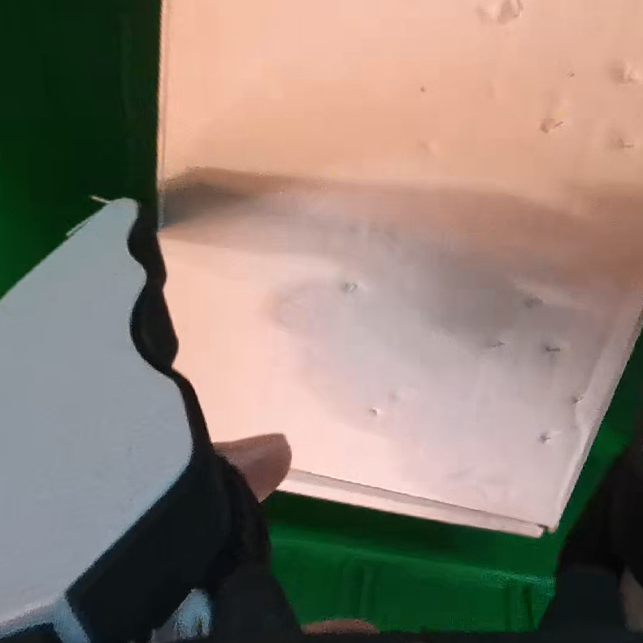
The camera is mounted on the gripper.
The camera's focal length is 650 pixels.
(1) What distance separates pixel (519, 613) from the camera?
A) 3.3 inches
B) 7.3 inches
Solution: B)
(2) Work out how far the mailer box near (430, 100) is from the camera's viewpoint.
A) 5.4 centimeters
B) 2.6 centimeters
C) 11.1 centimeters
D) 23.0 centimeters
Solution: C)
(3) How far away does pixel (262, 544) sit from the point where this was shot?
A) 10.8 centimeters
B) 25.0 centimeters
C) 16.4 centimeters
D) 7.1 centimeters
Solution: A)
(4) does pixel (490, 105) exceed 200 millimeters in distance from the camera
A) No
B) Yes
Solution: A)
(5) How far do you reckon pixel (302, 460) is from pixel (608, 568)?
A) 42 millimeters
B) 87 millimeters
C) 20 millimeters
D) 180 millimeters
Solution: B)
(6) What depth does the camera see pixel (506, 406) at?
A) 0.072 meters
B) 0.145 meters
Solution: B)
